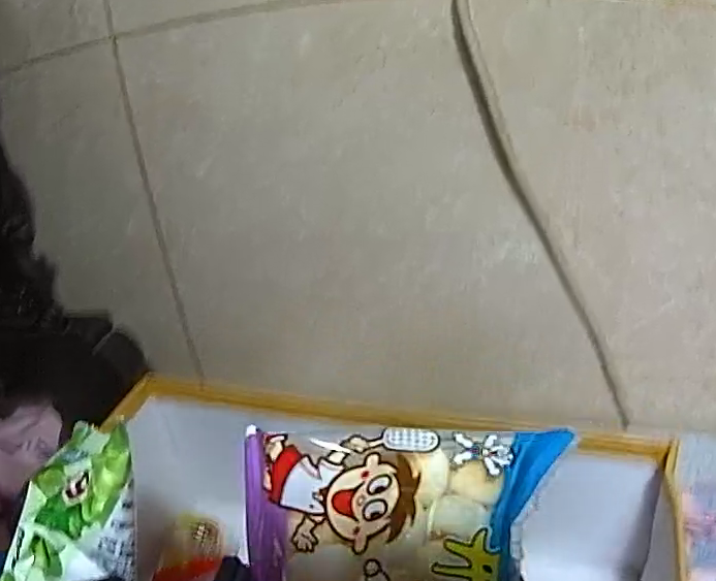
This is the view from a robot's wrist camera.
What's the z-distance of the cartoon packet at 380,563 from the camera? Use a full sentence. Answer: The cartoon packet at 380,563 lies at roughly 0.10 meters from the camera.
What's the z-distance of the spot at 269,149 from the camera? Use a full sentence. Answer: The spot at 269,149 lies at roughly 0.45 meters from the camera.
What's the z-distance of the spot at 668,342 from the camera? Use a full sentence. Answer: The spot at 668,342 lies at roughly 0.43 meters from the camera.
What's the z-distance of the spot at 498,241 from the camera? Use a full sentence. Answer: The spot at 498,241 lies at roughly 0.44 meters from the camera.
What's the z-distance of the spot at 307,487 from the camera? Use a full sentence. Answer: The spot at 307,487 lies at roughly 0.10 meters from the camera.
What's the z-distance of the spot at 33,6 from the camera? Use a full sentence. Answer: The spot at 33,6 lies at roughly 0.43 meters from the camera.
